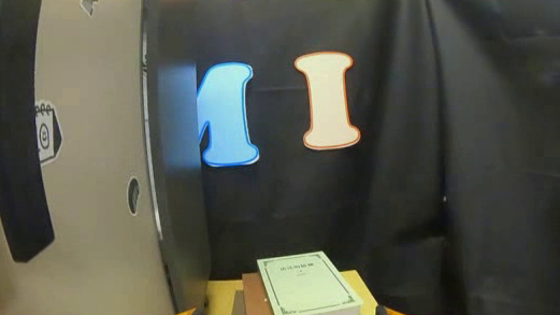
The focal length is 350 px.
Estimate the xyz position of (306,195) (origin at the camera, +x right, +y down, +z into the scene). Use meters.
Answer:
(0.074, 0.118, 0.934)

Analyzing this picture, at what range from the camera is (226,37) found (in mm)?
869

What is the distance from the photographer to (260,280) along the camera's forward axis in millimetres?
728

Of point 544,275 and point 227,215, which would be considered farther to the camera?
point 227,215

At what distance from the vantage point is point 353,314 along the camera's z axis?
0.53 metres

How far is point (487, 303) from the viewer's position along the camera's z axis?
0.71m

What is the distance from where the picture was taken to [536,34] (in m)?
0.59

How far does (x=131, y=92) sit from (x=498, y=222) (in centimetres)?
84.2

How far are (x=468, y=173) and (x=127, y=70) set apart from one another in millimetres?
826

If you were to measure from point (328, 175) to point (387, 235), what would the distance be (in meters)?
0.29

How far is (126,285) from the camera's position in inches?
12.13

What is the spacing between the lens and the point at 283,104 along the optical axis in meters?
0.91

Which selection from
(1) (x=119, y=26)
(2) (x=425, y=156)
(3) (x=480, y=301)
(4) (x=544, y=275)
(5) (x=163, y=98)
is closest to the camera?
(1) (x=119, y=26)

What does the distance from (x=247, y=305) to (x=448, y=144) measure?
0.70m

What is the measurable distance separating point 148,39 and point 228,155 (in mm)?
530

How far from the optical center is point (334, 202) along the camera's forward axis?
0.95m

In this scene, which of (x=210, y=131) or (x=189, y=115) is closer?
(x=189, y=115)

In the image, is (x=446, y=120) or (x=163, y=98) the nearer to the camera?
(x=163, y=98)

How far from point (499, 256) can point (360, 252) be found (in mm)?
419

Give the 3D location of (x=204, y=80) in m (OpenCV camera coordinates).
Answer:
(-0.196, -0.230, 0.857)

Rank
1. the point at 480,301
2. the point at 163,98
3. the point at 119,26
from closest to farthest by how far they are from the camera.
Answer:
the point at 119,26 < the point at 163,98 < the point at 480,301

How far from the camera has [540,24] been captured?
1.896ft

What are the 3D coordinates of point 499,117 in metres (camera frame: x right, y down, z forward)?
(0.543, -0.119, 0.720)
